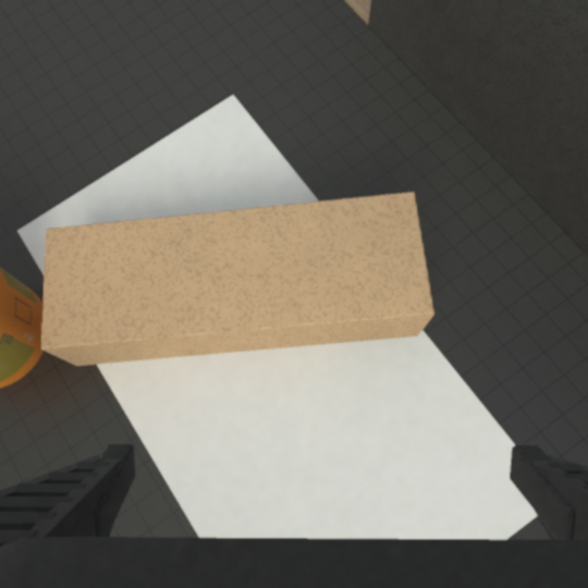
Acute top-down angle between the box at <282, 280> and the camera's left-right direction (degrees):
5°
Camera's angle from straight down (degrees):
17°
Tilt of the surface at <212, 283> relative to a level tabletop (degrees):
0°
